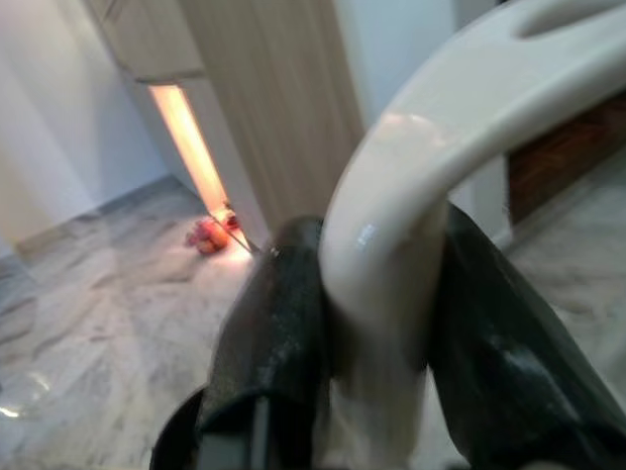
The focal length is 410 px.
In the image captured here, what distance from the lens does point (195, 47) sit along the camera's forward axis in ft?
3.308

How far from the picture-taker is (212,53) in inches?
40.58

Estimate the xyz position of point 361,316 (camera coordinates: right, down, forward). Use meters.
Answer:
(0.008, 0.013, 0.067)

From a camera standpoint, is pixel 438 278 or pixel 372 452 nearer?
pixel 438 278

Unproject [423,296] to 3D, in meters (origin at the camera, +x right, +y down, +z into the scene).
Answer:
(0.017, 0.010, 0.064)

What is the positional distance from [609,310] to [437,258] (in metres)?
1.176

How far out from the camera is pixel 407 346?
69mm

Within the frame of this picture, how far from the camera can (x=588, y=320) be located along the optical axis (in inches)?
38.63

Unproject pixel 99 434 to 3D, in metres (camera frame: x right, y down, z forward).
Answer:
(-0.581, 0.541, 1.114)

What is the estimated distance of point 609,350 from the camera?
918 millimetres

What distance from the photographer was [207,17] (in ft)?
3.287

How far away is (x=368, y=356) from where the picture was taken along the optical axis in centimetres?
7.2

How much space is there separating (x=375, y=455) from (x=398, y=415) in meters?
0.015

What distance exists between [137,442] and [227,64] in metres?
1.005

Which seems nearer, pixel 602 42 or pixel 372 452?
pixel 602 42

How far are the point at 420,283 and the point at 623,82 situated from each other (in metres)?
0.049

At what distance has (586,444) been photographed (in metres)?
0.067

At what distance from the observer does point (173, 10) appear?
1019mm

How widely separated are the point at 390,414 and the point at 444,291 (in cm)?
3.3

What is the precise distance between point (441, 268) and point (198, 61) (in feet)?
3.662
